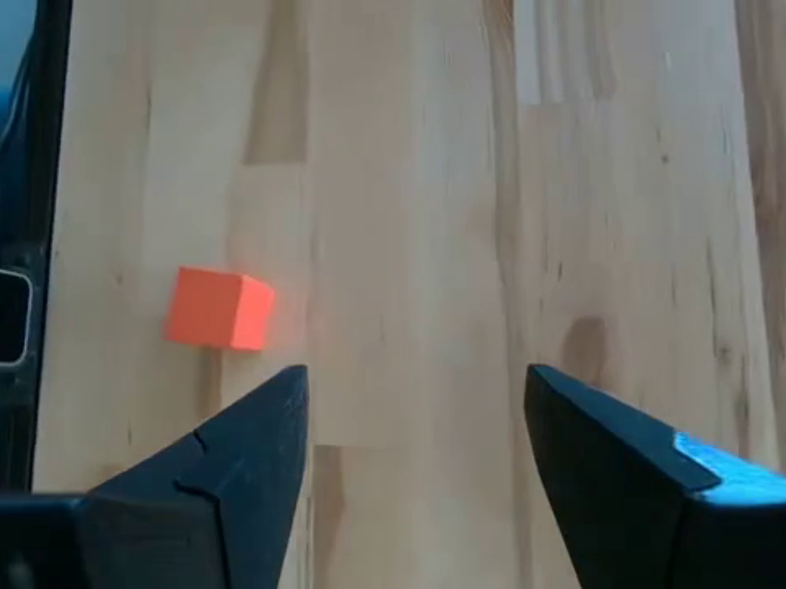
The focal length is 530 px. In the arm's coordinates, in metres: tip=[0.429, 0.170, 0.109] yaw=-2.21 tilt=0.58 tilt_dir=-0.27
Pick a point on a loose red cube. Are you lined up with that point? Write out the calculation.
Loose red cube: at (218, 310)
Where the gripper would land: (460, 387)
Gap right in the picture ≈ -0.090 m
Gap up in the picture ≈ 0.029 m
Picture right, in the arm's axes = (cos(yaw), sin(yaw)) = (cos(-2.21), sin(-2.21)) = (-0.597, -0.803)
Picture up, in the arm's axes = (-sin(yaw), cos(yaw)) = (0.803, -0.597)
Move = gap right · picture right + gap up · picture up = -0.090 · (-0.597, -0.803) + 0.029 · (0.803, -0.597) = (0.077, 0.055) m
Target = tip + move = (0.429, 0.170) + (0.077, 0.055) = (0.506, 0.225) m
Distance to move = √(0.077² + 0.055²) = 0.095 m
Lined up (within 0.02 m)? 0.095 ≥ 0.02, so no
